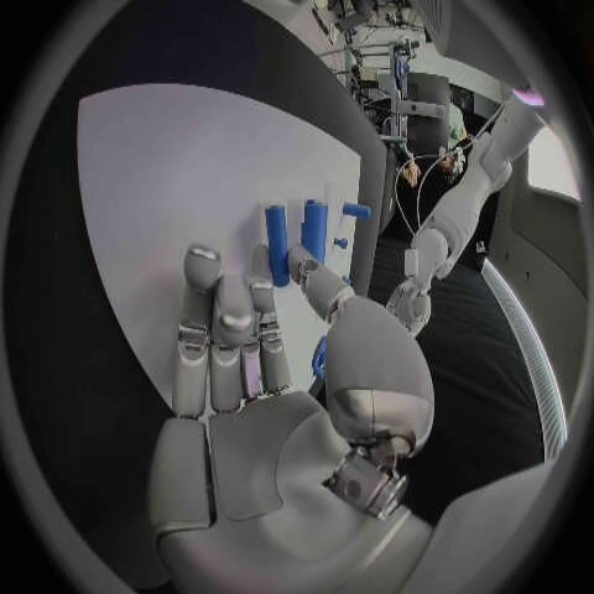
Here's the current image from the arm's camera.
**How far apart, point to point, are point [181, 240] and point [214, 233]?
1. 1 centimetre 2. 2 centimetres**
2.

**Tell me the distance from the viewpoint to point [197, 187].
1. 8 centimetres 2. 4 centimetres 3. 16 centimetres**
1.

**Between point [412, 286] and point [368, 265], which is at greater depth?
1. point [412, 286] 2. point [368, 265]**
2.

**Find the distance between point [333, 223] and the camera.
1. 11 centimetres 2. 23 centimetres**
2.

